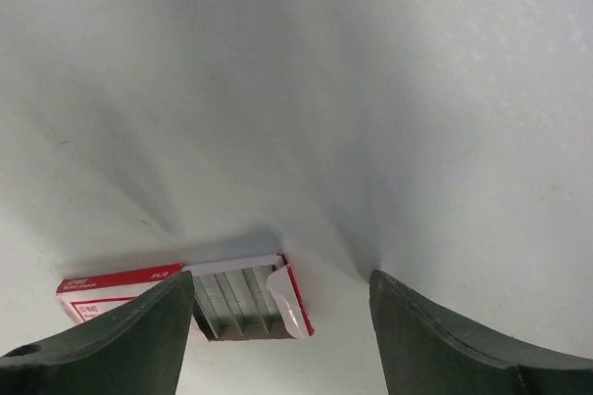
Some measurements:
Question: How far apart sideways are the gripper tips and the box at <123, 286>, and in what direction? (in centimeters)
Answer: 7.0 left

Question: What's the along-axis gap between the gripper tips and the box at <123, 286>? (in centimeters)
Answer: 0.8

